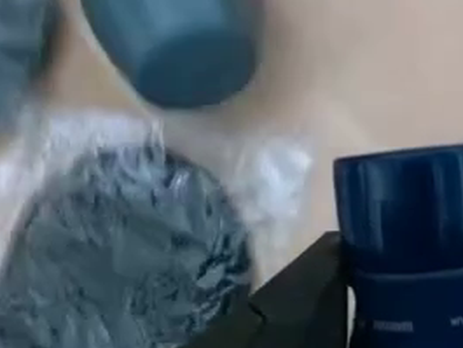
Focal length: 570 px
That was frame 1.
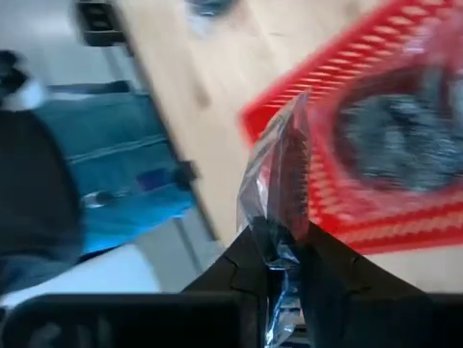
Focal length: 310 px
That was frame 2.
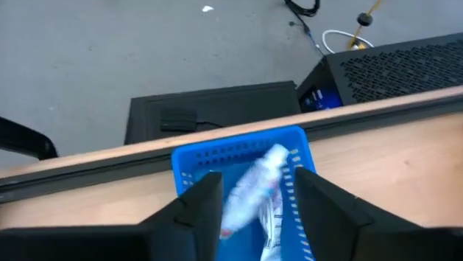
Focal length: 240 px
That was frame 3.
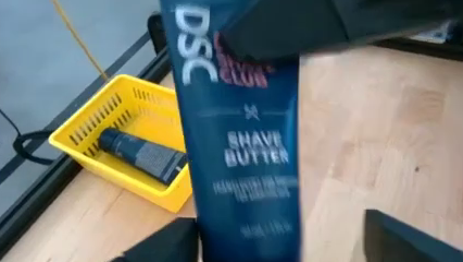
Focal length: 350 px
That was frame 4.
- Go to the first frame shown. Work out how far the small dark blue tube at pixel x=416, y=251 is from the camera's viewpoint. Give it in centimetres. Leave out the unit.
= 8.2
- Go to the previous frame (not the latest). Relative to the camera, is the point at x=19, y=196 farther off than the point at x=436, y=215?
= Nope
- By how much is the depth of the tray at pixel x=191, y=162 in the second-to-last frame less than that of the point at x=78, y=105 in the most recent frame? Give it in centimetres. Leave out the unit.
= 158.1
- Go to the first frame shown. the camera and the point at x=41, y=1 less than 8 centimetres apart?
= Nope
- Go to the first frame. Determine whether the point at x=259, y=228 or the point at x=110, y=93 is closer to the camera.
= point at x=259, y=228
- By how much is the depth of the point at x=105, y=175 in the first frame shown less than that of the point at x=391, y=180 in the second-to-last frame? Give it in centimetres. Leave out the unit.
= 8.2
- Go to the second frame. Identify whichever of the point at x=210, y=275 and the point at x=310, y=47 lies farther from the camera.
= point at x=310, y=47
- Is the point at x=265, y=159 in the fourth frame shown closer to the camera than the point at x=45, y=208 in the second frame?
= Yep
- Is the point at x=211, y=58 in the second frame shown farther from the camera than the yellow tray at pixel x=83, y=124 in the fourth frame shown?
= Nope
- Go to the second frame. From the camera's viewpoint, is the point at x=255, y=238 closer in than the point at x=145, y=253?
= Yep
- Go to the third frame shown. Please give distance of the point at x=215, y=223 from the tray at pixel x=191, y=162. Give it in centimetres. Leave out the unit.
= 13.4
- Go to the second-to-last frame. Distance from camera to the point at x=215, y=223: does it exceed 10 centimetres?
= Nope
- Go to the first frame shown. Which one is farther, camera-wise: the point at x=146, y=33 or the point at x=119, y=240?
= point at x=119, y=240
